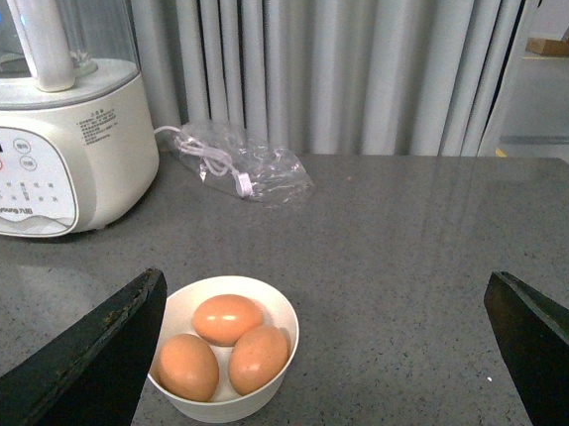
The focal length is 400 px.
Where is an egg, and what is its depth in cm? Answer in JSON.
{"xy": [225, 316], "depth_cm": 32.0}
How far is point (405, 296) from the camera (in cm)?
39.4
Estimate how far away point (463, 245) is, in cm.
46.7
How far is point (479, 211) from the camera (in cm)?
53.0
